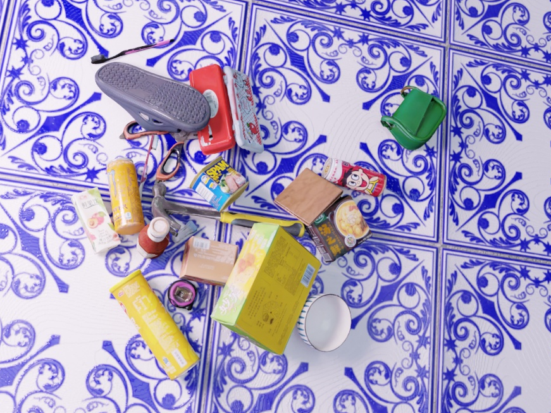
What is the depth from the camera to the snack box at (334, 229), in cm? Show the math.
Opposite edges: (313, 242), (362, 214)
True size parallel to the image plane: about 12.0 cm
Size in pixels = sqrt((362 - 313)^2 + (242 - 214)^2) = 56 px
Focal length: about 580 px
Distance from the camera = focal length * true size / size in pixels = 580 * 12.0 / 56 = 124.3 cm
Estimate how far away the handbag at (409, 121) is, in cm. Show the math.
Opposite edges: (435, 96), (400, 145)
True size parallel to the image plane: about 13.8 cm
Size in pixels = sqrt((435 - 400)^2 + (145 - 96)^2) = 60 px
Distance from the camera = focal length * true size / size in pixels = 580 * 13.8 / 60 = 133.4 cm
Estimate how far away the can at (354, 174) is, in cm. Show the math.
Opposite edges: (323, 167), (384, 187)
True size parallel to the image plane: about 14.1 cm
Size in pixels = sqrt((384 - 323)^2 + (187 - 167)^2) = 64 px
Distance from the camera = focal length * true size / size in pixels = 580 * 14.1 / 64 = 127.8 cm
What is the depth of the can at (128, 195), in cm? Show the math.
Opposite edges: (118, 156), (131, 235)
True size parallel to the image plane: about 15.6 cm
Size in pixels = sqrt((131 - 118)^2 + (235 - 156)^2) = 80 px
Distance from the camera = focal length * true size / size in pixels = 580 * 15.6 / 80 = 113.1 cm
